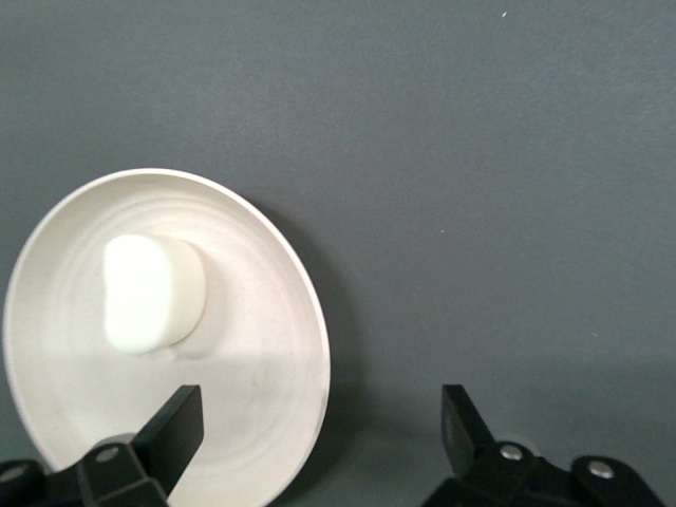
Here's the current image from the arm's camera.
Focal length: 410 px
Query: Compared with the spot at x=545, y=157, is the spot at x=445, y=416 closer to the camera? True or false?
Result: true
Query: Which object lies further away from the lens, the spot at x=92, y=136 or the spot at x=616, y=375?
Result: the spot at x=92, y=136
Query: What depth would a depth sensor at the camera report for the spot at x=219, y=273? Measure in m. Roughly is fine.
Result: about 0.22 meters
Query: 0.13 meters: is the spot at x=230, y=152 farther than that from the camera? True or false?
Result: true
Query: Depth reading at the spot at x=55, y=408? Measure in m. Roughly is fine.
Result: about 0.24 meters
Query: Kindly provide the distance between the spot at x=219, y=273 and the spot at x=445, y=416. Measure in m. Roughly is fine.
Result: about 0.14 meters
